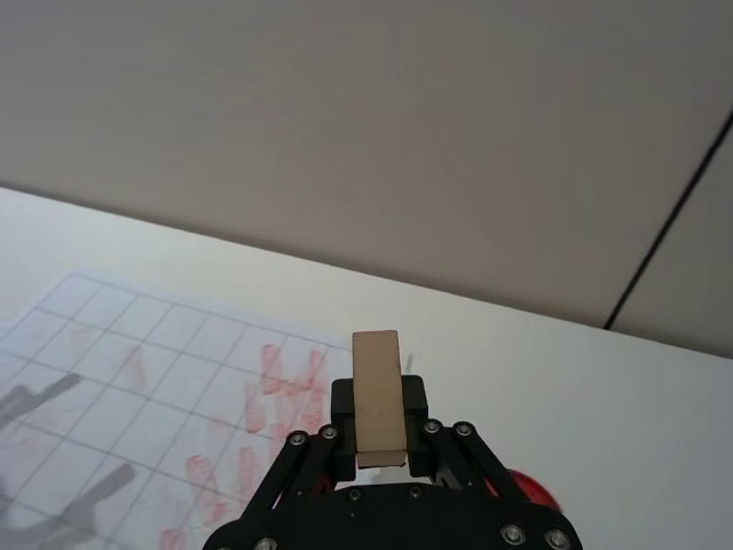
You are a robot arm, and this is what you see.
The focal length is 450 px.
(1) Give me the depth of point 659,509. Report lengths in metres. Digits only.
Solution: 0.249
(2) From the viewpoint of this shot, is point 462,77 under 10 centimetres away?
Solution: Nope
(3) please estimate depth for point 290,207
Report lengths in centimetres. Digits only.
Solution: 35.7
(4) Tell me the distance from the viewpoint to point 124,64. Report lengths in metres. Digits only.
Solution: 0.322
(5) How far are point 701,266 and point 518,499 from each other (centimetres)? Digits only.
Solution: 23.1
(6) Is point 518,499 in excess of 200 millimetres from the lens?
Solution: Nope
